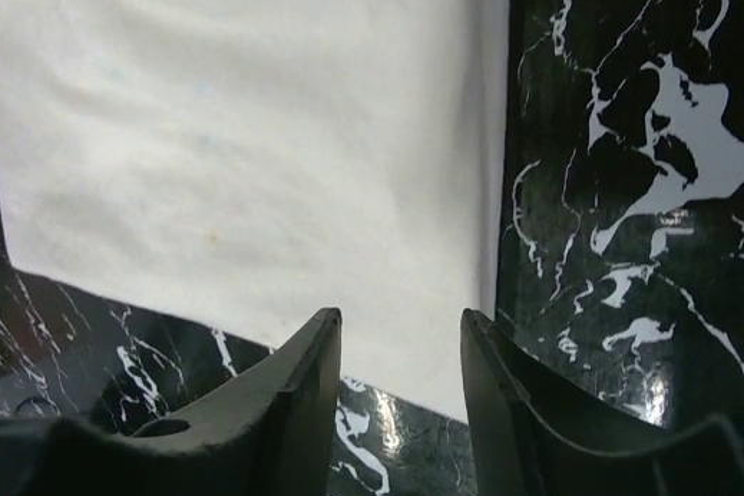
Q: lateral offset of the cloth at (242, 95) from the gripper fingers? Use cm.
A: 5 centimeters to the left.
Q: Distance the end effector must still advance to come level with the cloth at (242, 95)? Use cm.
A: 7 centimeters.
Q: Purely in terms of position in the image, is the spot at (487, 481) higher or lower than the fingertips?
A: Lower.
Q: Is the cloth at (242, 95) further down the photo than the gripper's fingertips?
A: No.
